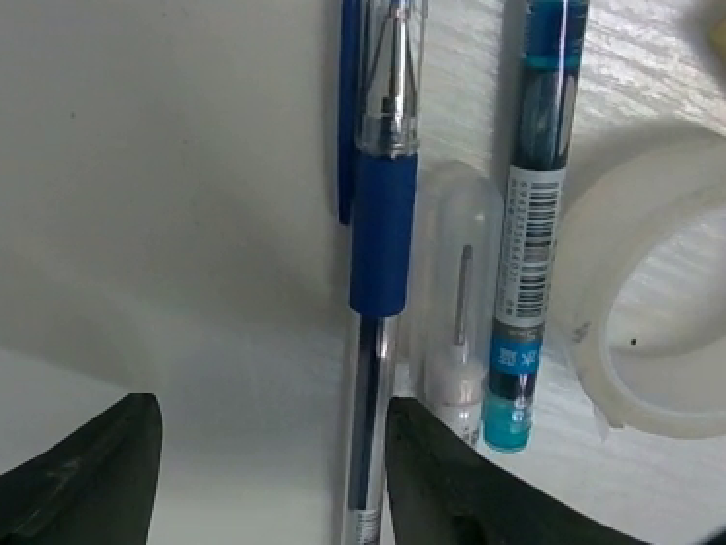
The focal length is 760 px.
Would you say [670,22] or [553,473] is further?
[553,473]

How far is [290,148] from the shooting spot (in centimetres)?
13.2

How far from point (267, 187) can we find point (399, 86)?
0.094 feet

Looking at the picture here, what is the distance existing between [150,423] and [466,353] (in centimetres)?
6.1

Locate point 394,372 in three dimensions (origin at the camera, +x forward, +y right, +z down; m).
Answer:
(0.149, 0.006, 0.020)

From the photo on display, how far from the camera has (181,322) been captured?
0.474 ft

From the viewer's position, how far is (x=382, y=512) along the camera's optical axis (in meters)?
0.168

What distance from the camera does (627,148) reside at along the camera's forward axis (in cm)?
13.5

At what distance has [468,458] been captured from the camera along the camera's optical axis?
107 mm

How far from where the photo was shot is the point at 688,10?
4.98 inches

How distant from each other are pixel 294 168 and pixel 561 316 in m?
0.054

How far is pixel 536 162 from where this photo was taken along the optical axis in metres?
0.128

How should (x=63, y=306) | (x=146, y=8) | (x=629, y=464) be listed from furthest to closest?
(x=629, y=464), (x=63, y=306), (x=146, y=8)

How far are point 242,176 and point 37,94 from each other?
3.6cm

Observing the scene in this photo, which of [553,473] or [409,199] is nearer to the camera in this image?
[409,199]

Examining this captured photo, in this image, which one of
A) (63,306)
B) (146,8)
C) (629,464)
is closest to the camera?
(146,8)

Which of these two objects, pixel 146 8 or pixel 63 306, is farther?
pixel 63 306

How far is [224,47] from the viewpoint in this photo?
0.406ft

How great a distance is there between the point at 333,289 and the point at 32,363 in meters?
0.062

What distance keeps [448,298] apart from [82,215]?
0.068 m

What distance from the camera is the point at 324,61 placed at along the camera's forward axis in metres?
0.126

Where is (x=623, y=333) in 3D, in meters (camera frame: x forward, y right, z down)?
(0.153, 0.051, 0.012)

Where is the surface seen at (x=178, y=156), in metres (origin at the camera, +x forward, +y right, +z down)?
(0.131, -0.032, -0.020)
